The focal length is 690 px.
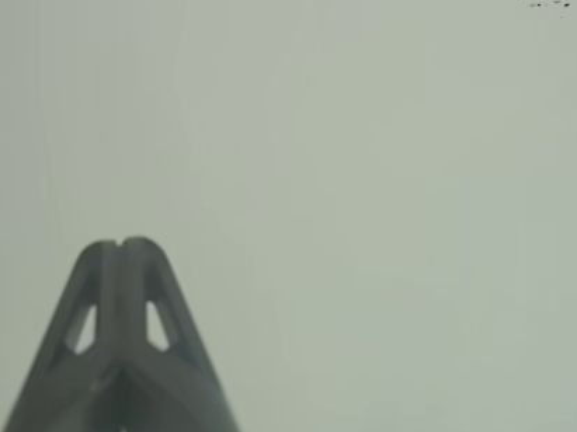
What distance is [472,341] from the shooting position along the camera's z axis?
88.9cm

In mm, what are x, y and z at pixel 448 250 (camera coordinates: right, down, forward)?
(171, 37, 801)

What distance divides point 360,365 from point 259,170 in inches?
12.52

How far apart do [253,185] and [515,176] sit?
0.271 metres

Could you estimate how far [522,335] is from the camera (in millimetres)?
896

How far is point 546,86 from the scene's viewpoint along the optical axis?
706 mm

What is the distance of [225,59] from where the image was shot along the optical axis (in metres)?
0.625

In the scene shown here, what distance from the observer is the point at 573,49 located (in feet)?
2.259

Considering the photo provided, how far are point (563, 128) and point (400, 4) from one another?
223 millimetres

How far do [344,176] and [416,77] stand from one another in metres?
0.118

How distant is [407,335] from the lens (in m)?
0.868

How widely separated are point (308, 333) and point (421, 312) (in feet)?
0.440

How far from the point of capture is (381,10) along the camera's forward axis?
631mm

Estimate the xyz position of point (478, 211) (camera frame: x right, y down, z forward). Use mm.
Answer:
(195, -6, 778)

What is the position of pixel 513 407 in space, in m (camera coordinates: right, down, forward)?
(0.289, 0.252, 0.972)

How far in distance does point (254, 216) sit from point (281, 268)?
0.079 meters

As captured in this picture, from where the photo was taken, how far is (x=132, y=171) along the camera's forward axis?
0.670m

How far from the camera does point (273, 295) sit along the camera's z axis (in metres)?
0.796
